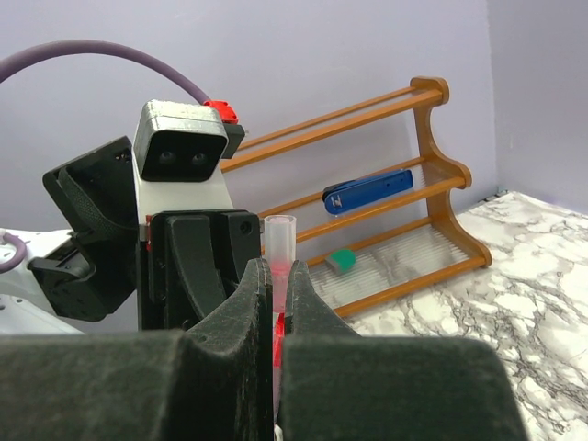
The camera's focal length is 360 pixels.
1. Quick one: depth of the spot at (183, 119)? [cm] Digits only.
18.2
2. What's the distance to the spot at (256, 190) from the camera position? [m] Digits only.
0.694
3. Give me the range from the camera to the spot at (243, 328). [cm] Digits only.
8.1
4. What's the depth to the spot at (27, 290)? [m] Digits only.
0.312
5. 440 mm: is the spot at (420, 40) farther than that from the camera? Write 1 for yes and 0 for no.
1
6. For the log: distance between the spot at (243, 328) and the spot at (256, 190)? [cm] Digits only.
62.3
